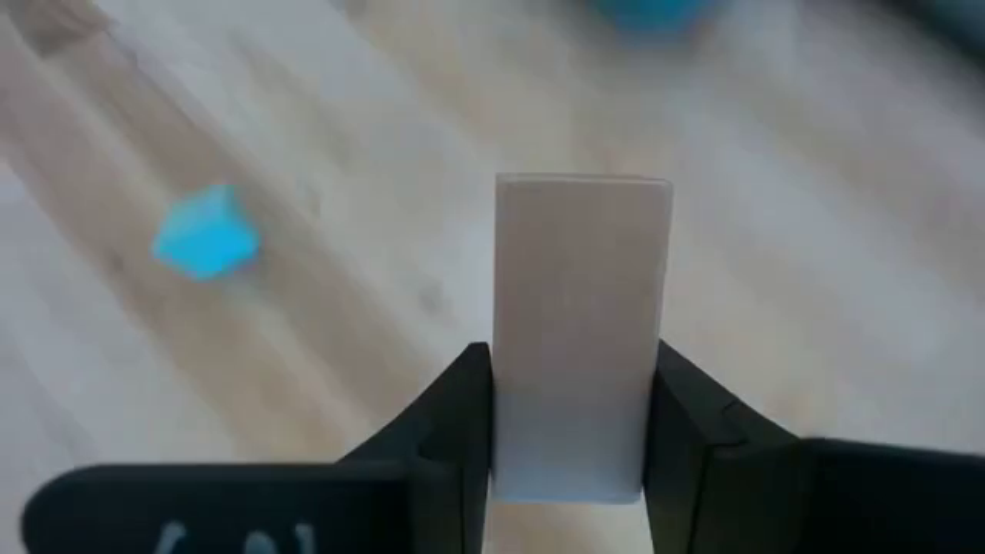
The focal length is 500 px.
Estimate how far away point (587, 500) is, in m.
0.091
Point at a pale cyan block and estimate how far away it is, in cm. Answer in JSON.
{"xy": [207, 240], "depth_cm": 20.7}
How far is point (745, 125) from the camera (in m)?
0.273
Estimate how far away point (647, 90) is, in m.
0.276
